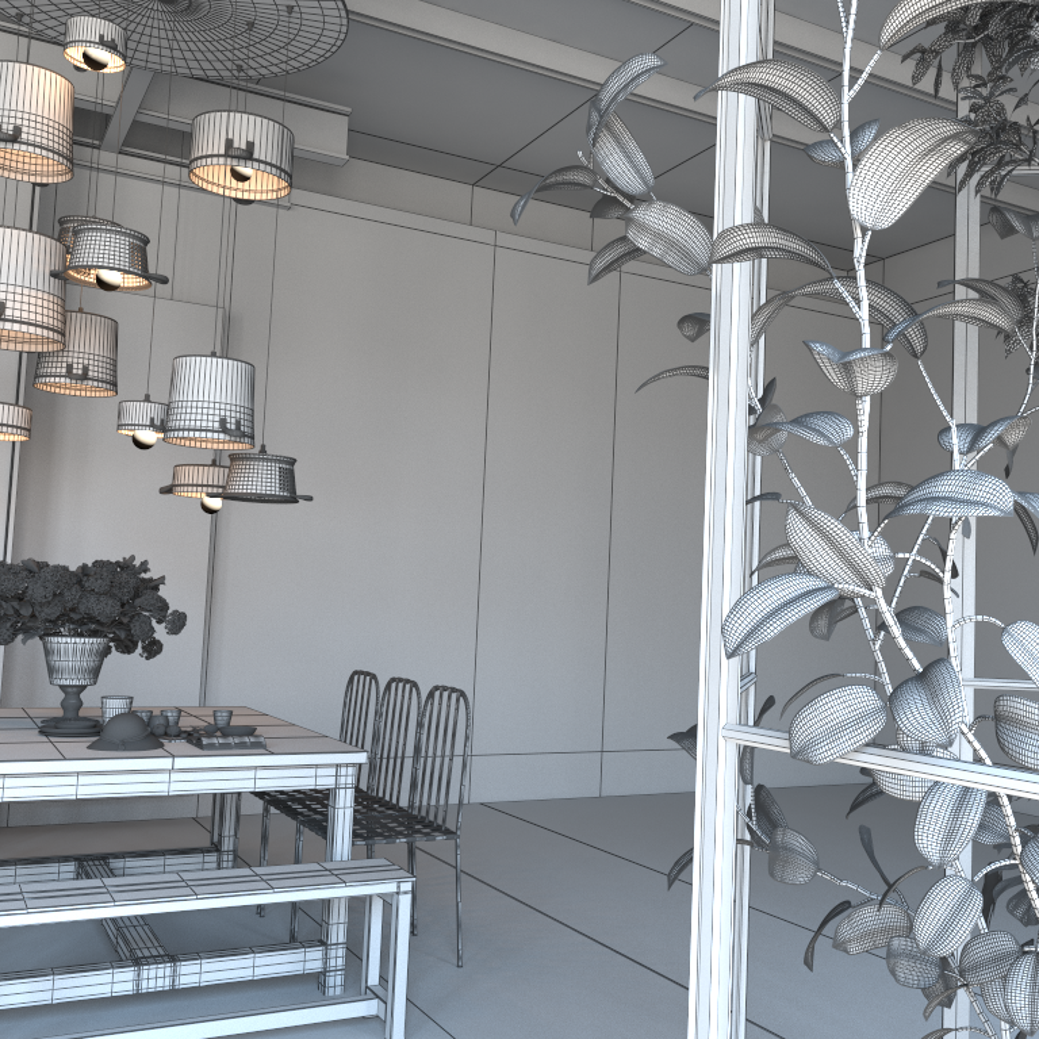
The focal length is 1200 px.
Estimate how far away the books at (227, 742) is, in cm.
400.3
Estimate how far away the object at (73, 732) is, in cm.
415.9
